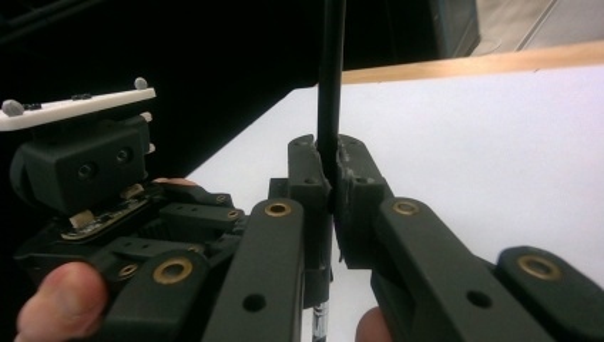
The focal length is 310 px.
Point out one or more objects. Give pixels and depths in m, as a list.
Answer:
- thin black pen (328, 86): 0.094 m

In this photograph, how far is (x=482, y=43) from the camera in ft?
6.653

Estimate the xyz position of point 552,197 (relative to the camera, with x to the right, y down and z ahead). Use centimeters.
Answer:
(17.5, 1.9, 21.5)

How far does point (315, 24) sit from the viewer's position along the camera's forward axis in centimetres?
142.8

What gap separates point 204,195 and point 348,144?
0.098 metres

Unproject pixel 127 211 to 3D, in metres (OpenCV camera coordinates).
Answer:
(-0.087, 0.021, 0.154)

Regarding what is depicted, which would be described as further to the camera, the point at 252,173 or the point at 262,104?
the point at 262,104

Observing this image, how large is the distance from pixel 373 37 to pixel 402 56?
0.155 meters

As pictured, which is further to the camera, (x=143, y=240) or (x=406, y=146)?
(x=406, y=146)

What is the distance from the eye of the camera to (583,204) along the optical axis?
0.202 meters

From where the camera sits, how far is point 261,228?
68 mm

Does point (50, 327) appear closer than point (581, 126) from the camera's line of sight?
Yes

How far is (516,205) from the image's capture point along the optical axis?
0.727 feet

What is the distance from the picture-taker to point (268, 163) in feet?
1.402

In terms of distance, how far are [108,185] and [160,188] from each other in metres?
0.027

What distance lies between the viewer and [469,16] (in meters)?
1.789

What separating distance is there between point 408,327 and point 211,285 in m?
0.041

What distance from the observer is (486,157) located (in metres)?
0.270
